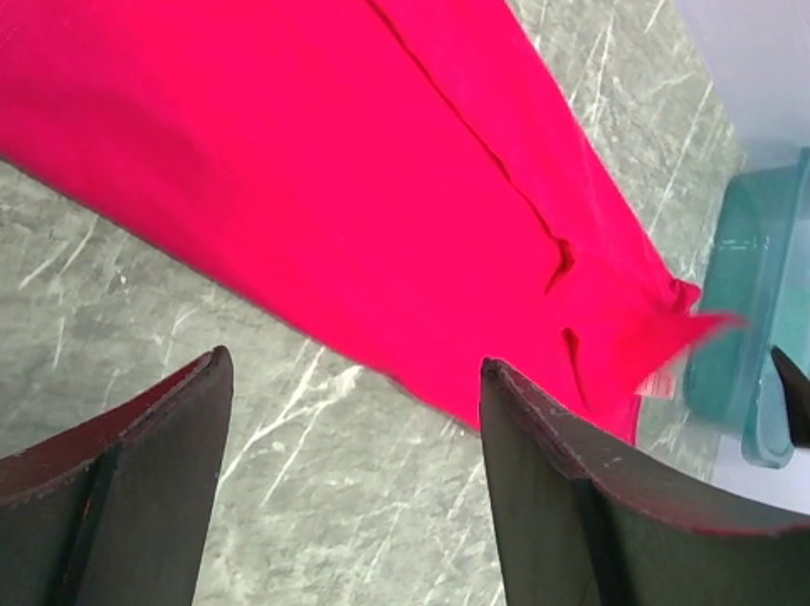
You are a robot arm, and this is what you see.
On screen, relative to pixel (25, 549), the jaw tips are higher.
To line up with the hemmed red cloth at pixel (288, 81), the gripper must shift left.
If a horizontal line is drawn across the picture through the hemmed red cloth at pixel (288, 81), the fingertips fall below it.
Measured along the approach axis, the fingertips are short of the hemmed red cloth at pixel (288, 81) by 19.5cm.
